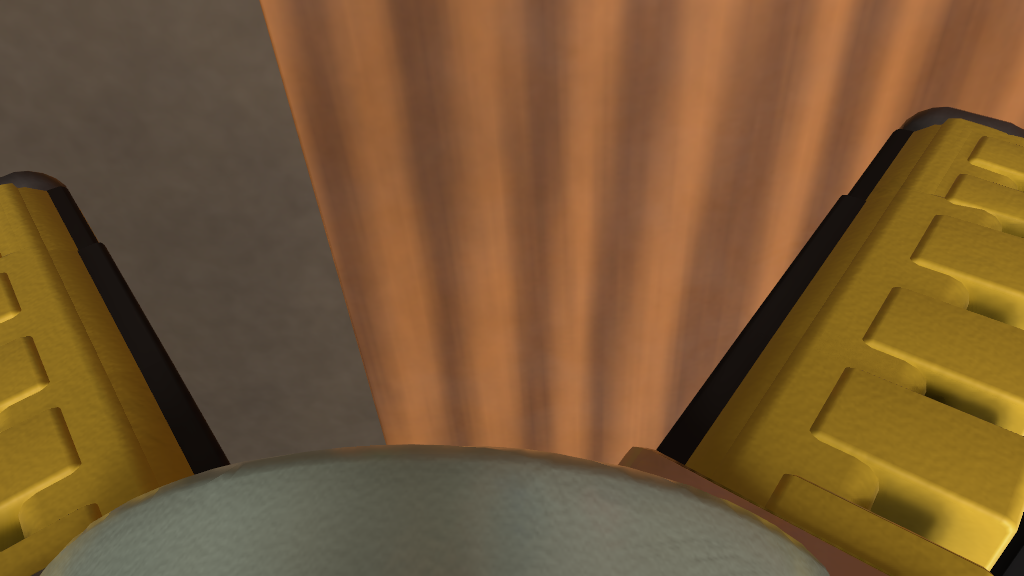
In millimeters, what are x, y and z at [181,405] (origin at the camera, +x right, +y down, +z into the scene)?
(-33, 12, 77)

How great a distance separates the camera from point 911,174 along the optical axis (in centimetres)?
9.1

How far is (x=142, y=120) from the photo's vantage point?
130.6cm

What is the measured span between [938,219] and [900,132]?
0.88 inches

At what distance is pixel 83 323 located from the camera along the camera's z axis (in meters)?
0.085

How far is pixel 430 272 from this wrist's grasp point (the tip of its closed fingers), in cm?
30.1

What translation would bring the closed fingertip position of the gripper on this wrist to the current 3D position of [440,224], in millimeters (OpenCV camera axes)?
(-31, -23, 278)

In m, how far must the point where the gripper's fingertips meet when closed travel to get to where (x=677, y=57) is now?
0.254

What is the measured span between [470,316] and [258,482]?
0.393 metres

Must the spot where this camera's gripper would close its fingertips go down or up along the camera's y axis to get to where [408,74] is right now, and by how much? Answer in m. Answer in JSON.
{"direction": "up", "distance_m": 0.084}

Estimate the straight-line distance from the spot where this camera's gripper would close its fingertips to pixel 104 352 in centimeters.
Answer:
5.5

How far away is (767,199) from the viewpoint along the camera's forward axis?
39.4 centimetres

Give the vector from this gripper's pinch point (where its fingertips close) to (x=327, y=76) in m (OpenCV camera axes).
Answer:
(-0.075, -0.083, 0.222)

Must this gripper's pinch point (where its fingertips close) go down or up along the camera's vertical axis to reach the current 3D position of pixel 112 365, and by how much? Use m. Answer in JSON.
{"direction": "down", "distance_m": 0.017}

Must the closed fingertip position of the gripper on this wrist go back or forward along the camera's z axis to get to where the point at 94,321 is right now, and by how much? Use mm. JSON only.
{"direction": "back", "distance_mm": 32}

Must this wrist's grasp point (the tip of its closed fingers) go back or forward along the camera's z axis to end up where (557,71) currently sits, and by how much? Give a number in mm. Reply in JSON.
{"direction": "forward", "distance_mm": 225}

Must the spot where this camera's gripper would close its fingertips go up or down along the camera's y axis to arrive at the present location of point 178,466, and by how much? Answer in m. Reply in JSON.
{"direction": "down", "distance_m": 0.025}

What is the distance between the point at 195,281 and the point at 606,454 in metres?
1.230

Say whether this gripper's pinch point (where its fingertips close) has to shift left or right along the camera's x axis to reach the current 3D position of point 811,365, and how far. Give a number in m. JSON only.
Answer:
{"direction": "right", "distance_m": 0.032}

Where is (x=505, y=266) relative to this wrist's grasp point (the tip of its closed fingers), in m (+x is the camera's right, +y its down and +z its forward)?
(0.002, -0.002, 0.298)
